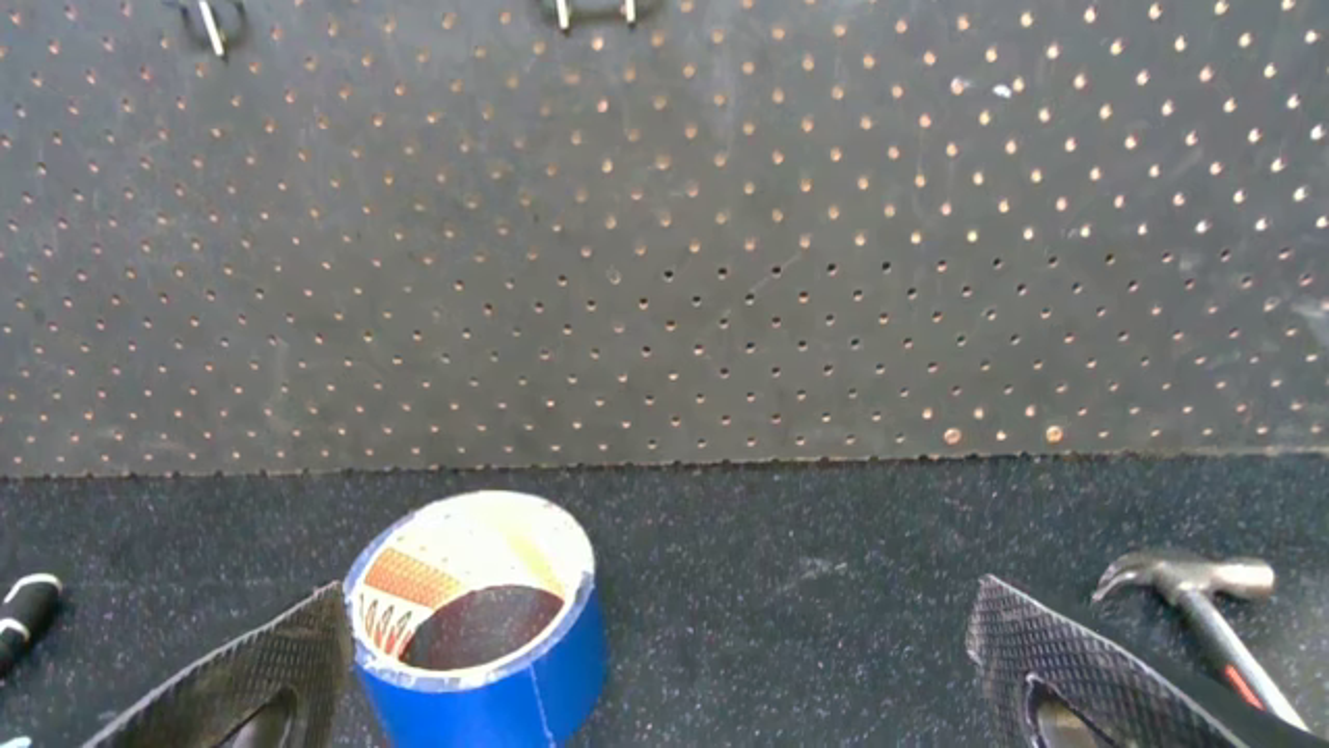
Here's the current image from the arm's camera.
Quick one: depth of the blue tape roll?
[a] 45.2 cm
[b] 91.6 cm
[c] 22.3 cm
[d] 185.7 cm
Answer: c
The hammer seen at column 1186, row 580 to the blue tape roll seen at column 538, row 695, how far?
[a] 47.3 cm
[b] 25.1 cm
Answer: b
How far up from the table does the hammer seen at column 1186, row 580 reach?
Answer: 1.5 cm
